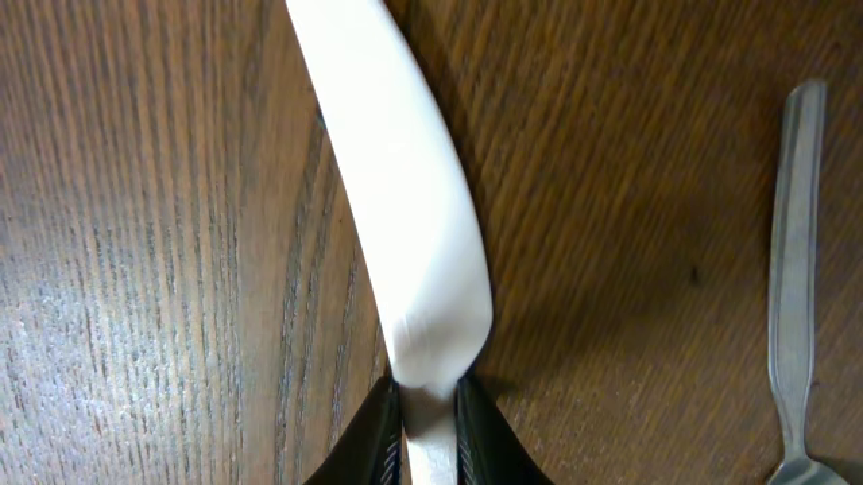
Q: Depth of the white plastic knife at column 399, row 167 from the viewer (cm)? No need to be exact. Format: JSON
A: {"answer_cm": 8}
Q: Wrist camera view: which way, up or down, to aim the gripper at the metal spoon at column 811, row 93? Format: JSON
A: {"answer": "up"}
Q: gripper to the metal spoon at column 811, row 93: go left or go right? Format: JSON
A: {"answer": "right"}
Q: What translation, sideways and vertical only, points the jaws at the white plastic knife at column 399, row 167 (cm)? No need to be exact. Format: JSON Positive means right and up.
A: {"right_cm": 0, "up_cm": 5}
